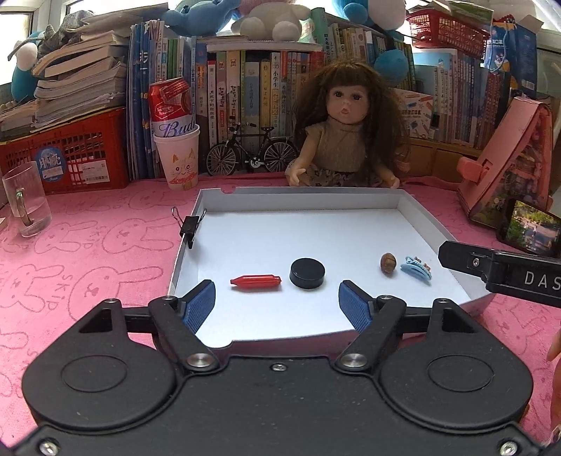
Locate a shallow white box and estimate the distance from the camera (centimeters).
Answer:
[298, 200], 36.0 centimeters

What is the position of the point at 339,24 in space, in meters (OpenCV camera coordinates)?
(0.123, -0.395, 0.406)

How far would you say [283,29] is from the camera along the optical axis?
38.4 centimetres

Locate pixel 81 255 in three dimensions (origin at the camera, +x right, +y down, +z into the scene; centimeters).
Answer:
(-24.4, 4.3, 25.5)

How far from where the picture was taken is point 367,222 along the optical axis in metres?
0.347

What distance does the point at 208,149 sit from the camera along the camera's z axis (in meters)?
0.470

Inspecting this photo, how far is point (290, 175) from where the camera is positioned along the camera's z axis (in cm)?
36.8

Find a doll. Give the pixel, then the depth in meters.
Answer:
(344, 136), 0.390 meters

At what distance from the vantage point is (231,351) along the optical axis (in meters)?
0.158

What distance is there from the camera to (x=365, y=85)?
0.333 m

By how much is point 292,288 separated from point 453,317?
173 mm

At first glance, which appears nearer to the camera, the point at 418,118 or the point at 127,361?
the point at 127,361

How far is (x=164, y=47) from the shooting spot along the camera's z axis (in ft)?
1.130

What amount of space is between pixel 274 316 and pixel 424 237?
236 mm

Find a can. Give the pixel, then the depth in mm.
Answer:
(170, 108), 336 mm

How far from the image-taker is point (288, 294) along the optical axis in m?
0.234

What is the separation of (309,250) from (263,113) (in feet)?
0.991

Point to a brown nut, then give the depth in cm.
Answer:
[388, 262], 26.0 cm

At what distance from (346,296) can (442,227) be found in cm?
23.4

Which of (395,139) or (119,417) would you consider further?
(395,139)

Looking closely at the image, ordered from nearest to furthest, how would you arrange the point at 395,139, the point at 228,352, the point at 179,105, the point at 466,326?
the point at 466,326 → the point at 228,352 → the point at 179,105 → the point at 395,139

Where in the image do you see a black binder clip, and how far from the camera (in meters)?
(190,226), 0.258 meters

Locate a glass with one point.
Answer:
[26,203]
